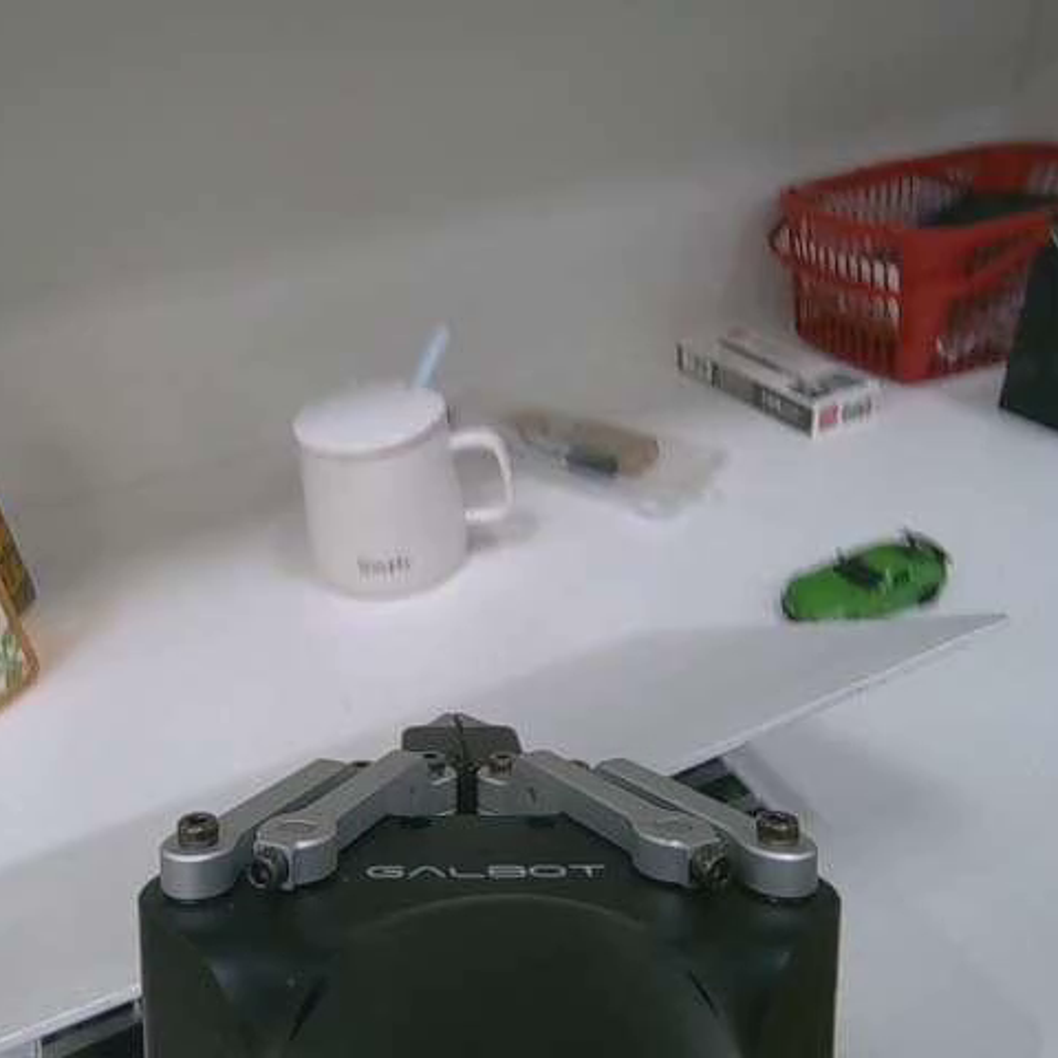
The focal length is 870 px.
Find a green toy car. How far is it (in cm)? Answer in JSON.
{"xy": [869, 578], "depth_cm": 42.3}
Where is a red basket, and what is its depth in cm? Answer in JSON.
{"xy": [942, 256], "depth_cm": 55.8}
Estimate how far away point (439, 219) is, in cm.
61.9
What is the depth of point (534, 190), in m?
0.630
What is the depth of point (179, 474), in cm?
65.0
